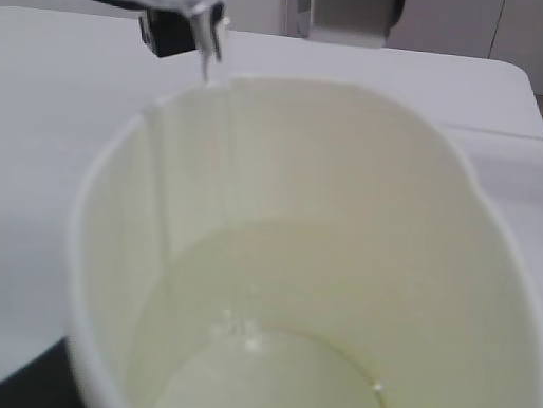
the spot at pixel <62, 68> depth:
44.5 centimetres.
the spot at pixel <530, 159> z distance from camera:
35.0 centimetres.
the spot at pixel <472, 29> depth value:
179.4 centimetres.
closer: the spot at pixel <147, 67> or the spot at pixel <542, 23>:
The spot at pixel <147, 67>.
the spot at pixel <146, 66> depth value:
45.1 centimetres.
the spot at pixel <452, 25> observed depth:
180.2 centimetres.
